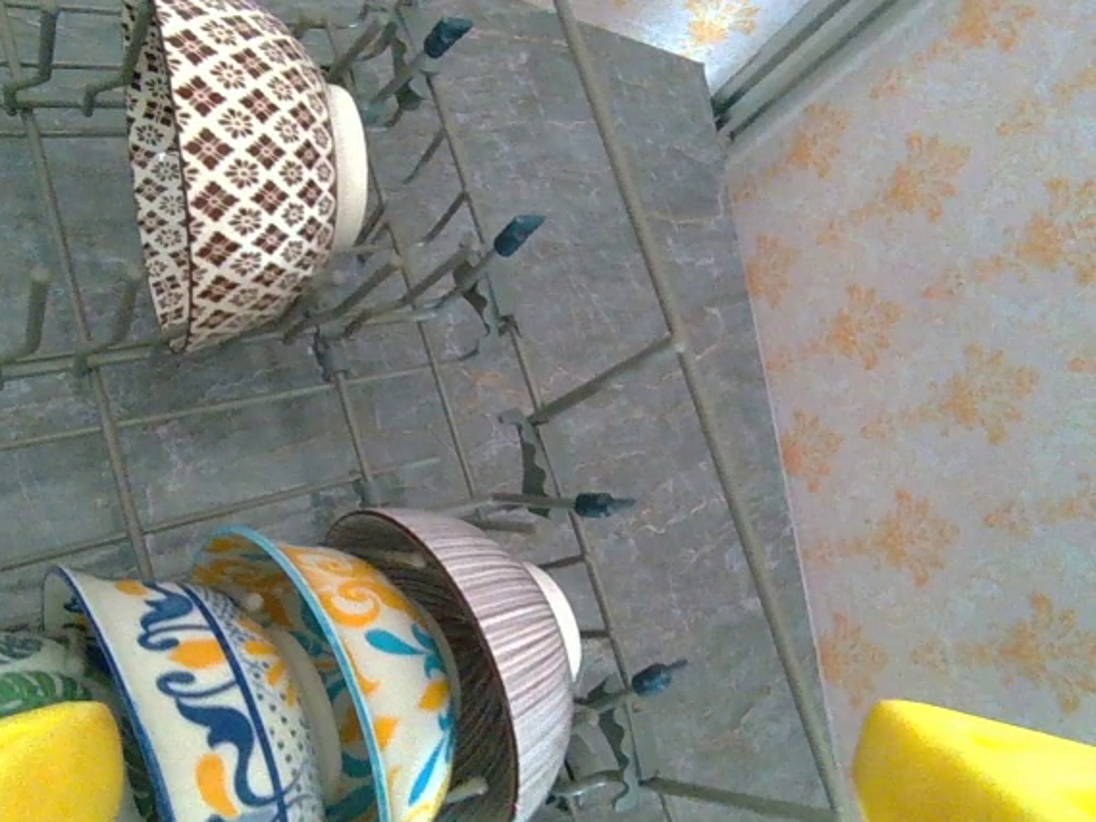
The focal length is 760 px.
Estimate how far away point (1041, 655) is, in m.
0.396
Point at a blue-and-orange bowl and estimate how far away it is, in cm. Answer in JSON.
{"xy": [203, 734], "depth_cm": 16.2}
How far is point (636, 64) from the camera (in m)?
0.509
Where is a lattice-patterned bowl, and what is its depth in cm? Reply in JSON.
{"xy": [239, 162], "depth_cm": 19.6}
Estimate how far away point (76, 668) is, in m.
0.190
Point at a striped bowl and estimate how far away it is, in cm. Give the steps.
Position in the image: (490, 645)
Edge pixels: (429, 513), (527, 821)
Apparent size = √((527 − 429)² + (821 − 513)²) = 323 px
Actual size ≈ 9.1 cm
Depth = focal length × actual size / apparent size = 760 × 9.1 / 323 = 21.4 cm
